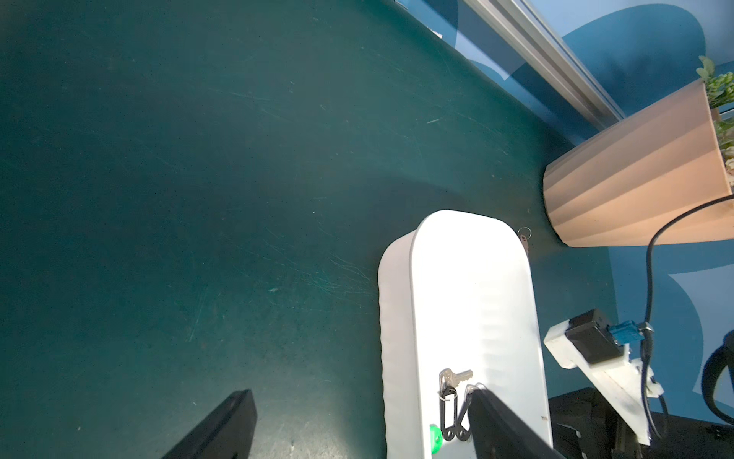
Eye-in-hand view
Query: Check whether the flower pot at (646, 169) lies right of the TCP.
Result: yes
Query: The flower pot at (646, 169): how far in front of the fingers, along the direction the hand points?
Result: 9.9 in
